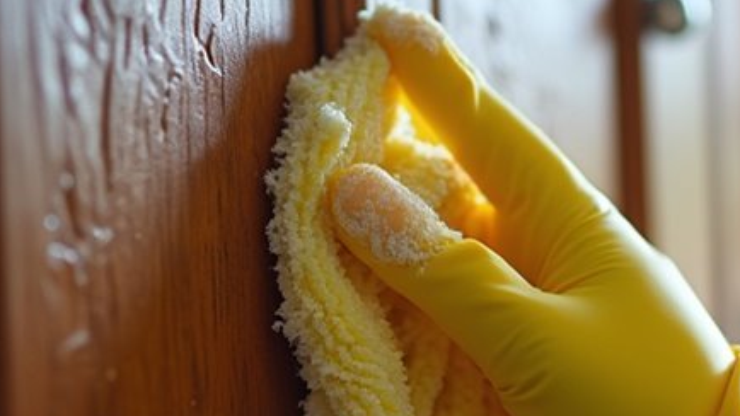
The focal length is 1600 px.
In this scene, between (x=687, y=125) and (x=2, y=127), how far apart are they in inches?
19.9

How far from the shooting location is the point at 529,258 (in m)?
0.59

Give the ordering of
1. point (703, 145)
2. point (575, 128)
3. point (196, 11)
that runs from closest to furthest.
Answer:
point (196, 11), point (575, 128), point (703, 145)

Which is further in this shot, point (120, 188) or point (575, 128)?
point (575, 128)

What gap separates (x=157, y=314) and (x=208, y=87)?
81mm

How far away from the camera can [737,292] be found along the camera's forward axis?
908mm

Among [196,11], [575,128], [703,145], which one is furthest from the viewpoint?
[703,145]

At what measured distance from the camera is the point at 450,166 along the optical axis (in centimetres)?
60

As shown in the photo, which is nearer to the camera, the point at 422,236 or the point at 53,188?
the point at 53,188

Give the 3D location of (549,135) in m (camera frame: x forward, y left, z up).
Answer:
(0.73, -0.08, 0.03)

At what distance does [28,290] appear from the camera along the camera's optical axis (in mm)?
446

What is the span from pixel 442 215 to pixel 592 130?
0.66ft

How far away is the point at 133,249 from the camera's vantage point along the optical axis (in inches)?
19.2

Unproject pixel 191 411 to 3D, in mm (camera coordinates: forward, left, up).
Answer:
(508, 57, -65)

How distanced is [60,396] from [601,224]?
0.71 feet

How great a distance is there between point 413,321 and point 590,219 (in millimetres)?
74

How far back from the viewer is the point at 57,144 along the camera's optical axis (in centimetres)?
46

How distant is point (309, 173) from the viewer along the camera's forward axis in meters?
0.55

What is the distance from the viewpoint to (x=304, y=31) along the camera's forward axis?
59 cm

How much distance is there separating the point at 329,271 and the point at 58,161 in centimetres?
12

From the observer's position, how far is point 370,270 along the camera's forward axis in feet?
1.84

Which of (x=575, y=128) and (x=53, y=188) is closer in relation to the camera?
(x=53, y=188)

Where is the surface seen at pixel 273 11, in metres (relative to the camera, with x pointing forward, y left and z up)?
(0.57, 0.03, 0.07)
